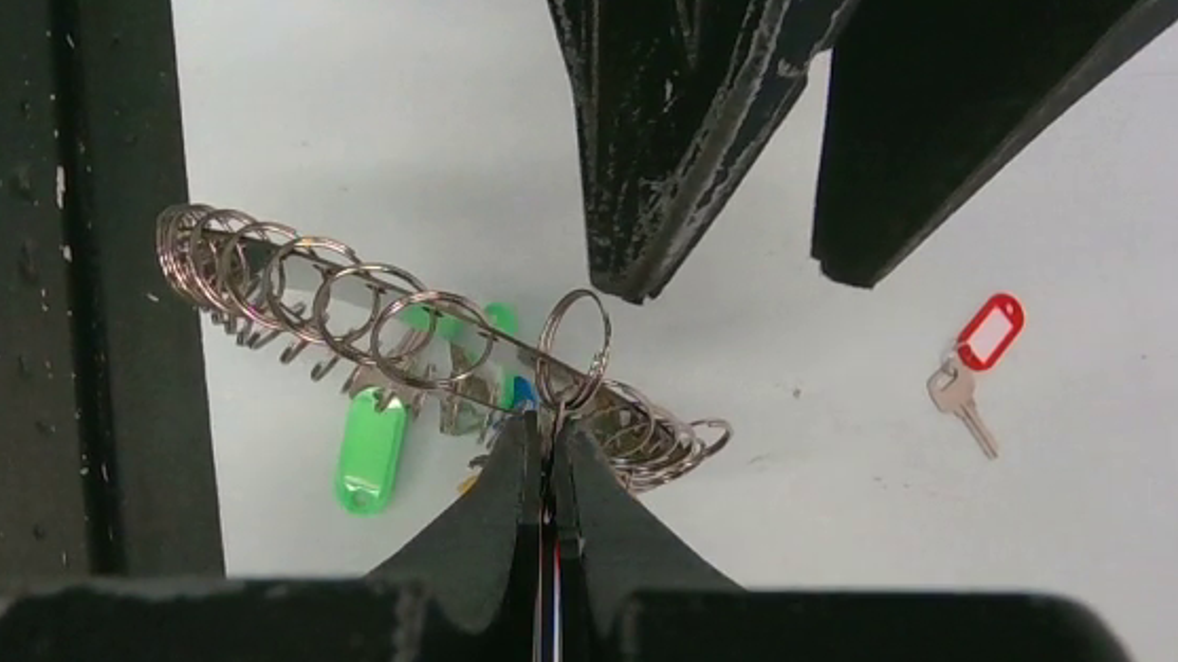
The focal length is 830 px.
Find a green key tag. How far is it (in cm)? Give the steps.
Location: (371, 443)
Edges: (359, 512), (379, 408)
Span in pixels = sqrt((379 - 359)**2 + (512 - 408)**2) = 106 px
Real span ~ 4.0 cm
Distance from the camera = focal length * real span / span in pixels = 830 * 4.0 / 106 = 31.3 cm
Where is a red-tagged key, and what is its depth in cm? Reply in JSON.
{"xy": [1001, 320], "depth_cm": 41.4}
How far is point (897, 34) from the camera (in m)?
0.127
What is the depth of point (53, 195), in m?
0.296
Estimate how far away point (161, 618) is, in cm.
3.3
